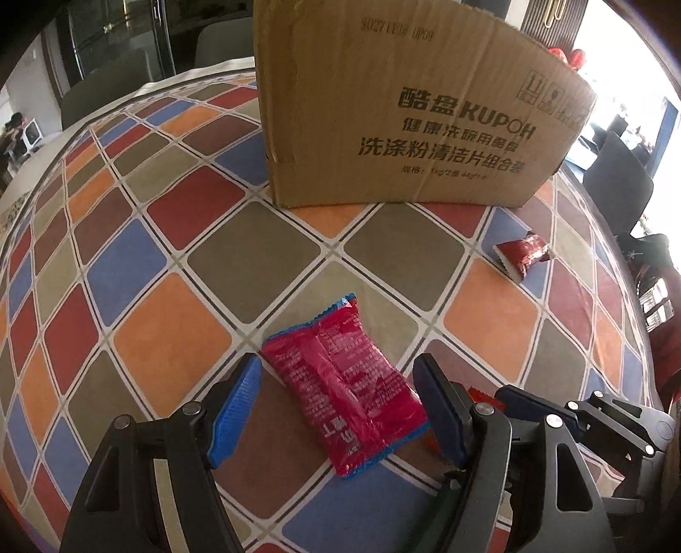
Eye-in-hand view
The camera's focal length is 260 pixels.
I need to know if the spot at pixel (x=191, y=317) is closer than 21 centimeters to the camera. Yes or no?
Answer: yes
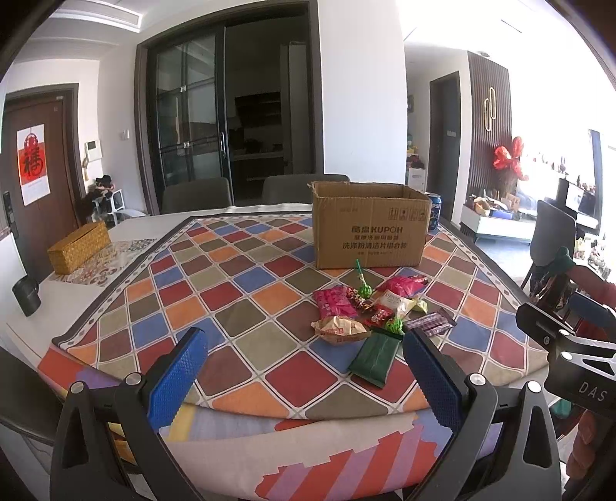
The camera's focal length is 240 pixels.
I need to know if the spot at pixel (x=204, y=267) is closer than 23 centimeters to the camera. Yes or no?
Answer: no
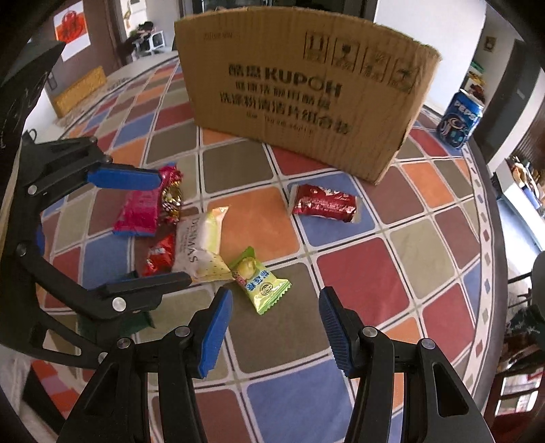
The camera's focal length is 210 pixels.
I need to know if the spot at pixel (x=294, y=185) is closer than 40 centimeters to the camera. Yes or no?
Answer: yes
